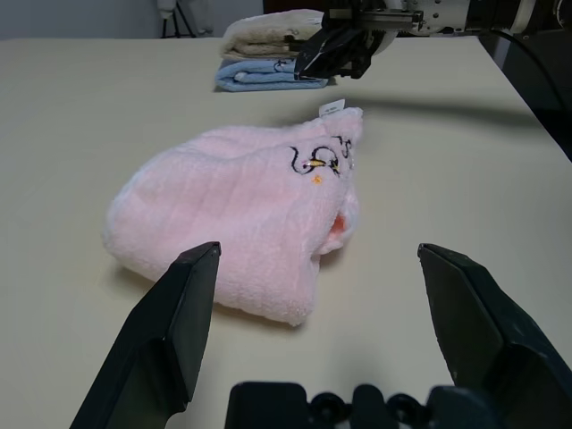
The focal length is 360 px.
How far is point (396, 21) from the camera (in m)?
0.315
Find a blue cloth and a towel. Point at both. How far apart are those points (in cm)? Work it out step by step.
Blue cloth: pixel (251, 75), depth ≈ 49.2 cm
Towel: pixel (269, 192), depth ≈ 22.3 cm
Difference in the image plane ≈ 18.7 cm
Depth difference = 49.2 − 22.3 = 26.9 cm
Straight-line distance = √(difference in the image plane² + depth difference²) = √(18.7² + 26.9²) = 32.8 cm
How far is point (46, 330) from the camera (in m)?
0.198
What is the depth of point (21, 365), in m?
0.181
